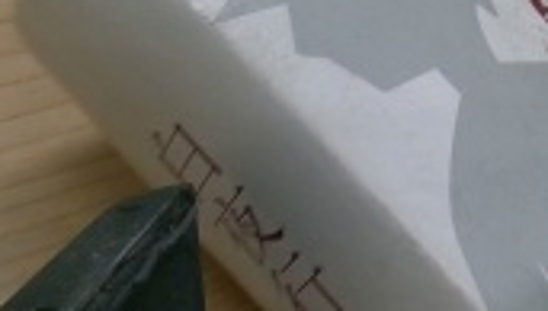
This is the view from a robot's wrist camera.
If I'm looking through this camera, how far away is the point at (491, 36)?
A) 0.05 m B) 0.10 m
B
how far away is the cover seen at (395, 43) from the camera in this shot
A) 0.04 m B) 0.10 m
B
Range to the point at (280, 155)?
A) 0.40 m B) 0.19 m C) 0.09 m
C
